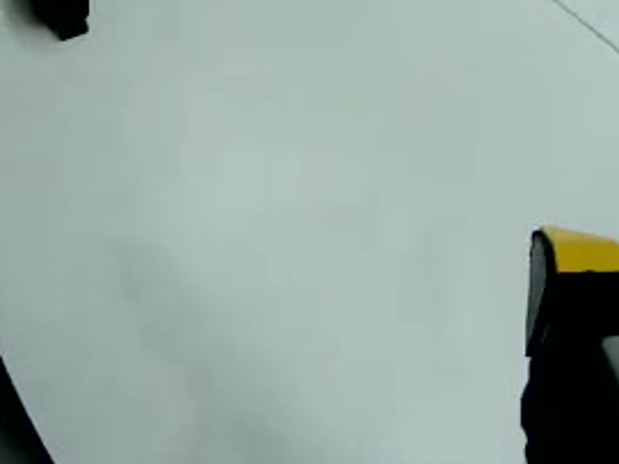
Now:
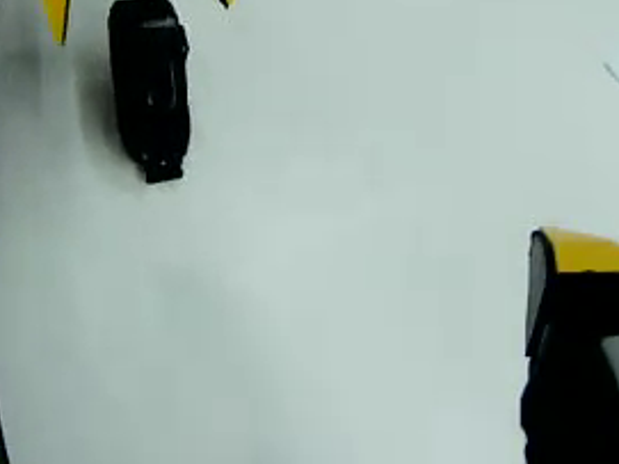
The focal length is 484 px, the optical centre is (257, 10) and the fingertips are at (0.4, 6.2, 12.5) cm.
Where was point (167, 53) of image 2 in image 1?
out of view
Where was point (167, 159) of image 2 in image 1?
[73, 19]
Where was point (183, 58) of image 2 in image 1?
out of view
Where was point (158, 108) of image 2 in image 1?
out of view
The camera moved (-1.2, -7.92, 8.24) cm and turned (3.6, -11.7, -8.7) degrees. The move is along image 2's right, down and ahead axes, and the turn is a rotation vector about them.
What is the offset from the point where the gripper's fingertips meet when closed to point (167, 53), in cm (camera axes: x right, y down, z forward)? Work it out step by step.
Same point in image 1: out of view, so can't triangulate
Depth: about 27.8 cm
Right of the camera = (x - centre x) * depth / focal length = (167 - 257) * 27.8 / 484 = -5.2 cm
Down from the camera = (y - centre y) * depth / focal length = (53 - 10) * 27.8 / 484 = 2.5 cm
From the fingertips = (right, down, depth) - fingertips = (-5.2, 2.5, 27.8) - (0.4, 6.2, 12.5) = (-5.6, -3.7, 15.3) cm
Between the fingers? no
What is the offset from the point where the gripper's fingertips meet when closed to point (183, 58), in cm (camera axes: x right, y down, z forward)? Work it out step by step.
Same point in image 1: out of view, so can't triangulate
Depth: about 28.5 cm
Right of the camera = (x - centre x) * depth / focal length = (183 - 257) * 28.5 / 484 = -4.4 cm
Down from the camera = (y - centre y) * depth / focal length = (58 - 10) * 28.5 / 484 = 2.8 cm
From the fingertips = (right, down, depth) - fingertips = (-4.4, 2.8, 28.5) - (0.4, 6.2, 12.5) = (-4.8, -3.4, 16.0) cm
Between the fingers? no
